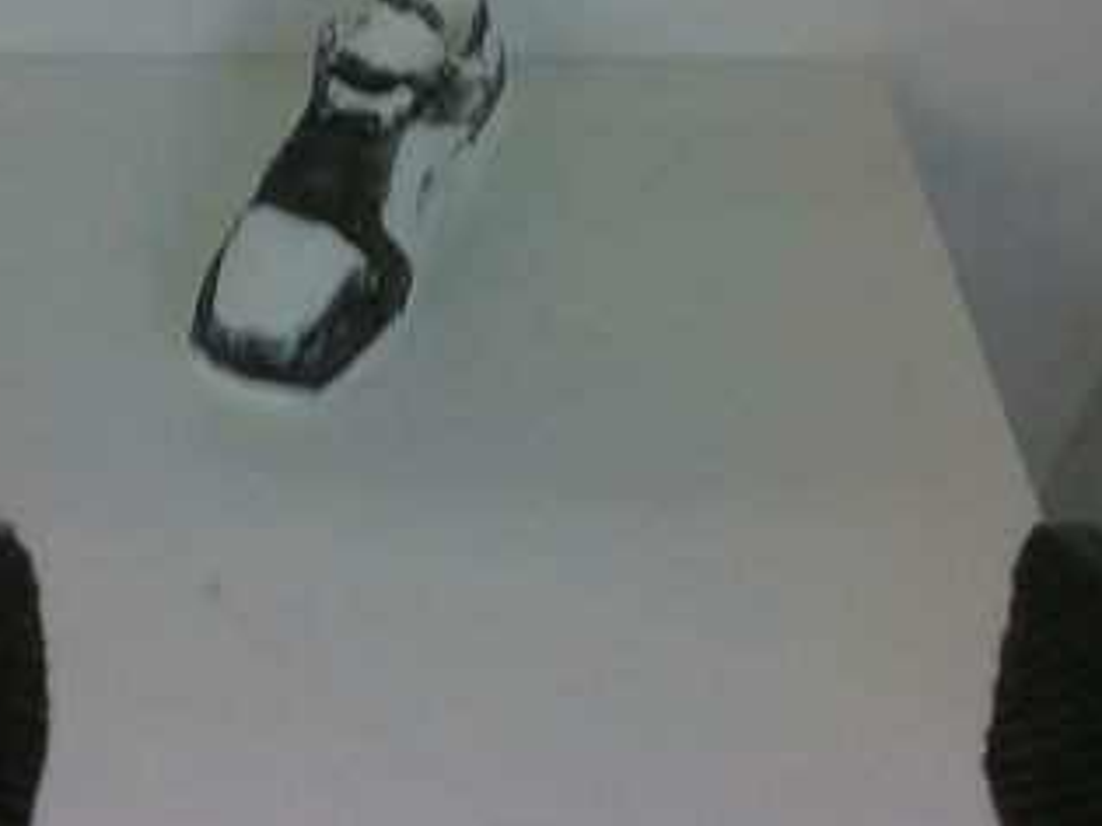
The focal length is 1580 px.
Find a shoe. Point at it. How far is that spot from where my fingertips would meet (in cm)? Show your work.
Where the fingertips would meet: at (531, 623), depth ≈ 11.9 cm
Shoe: at (309, 281), depth ≈ 45.1 cm
Ahead = object depth − fingertip depth = 45.1 − 11.9 = 33.2 cm
Right of the fingertips ≈ -4.5 cm
Down from the fingertips ≈ -0.9 cm
Distance = √(ahead² + right² + down²) = √(33.2² + (-4.5)² + (-0.9)²) = 33.5 cm
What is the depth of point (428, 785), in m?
0.390
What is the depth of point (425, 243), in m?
0.526
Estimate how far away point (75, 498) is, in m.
0.449
